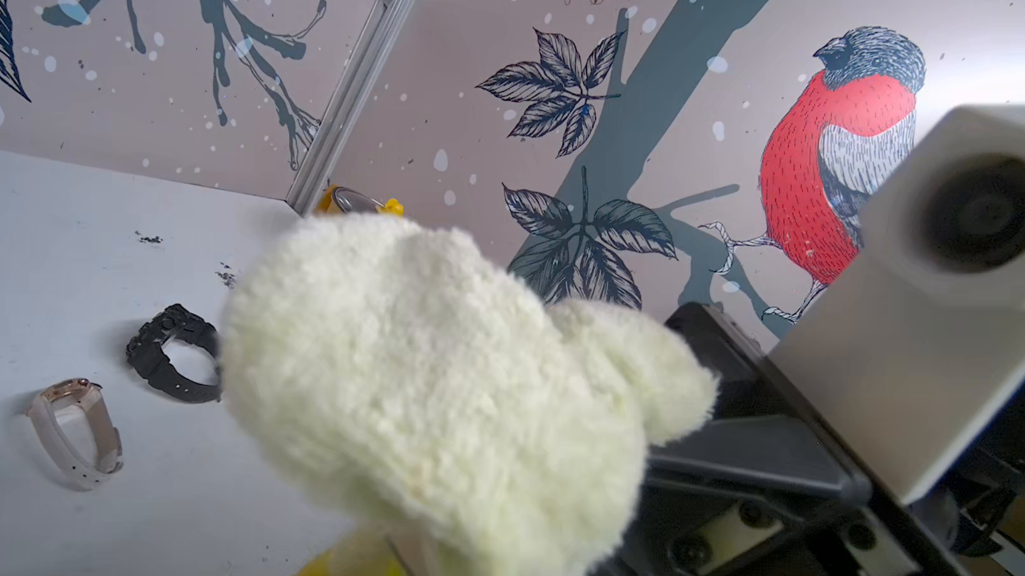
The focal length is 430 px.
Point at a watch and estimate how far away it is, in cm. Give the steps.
Position in the image: (78, 391)
Opposite edges: (55, 384), (103, 480)
Size in the image = √((103 − 55)² + (480 − 384)²) = 107 px
Physical size ≈ 6.5 cm
Distance = focal length × physical size / size in the image = 430 × 6.5 / 107 = 26.1 cm
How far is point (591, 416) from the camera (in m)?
0.073
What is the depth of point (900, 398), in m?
0.110
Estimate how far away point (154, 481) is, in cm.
29.6
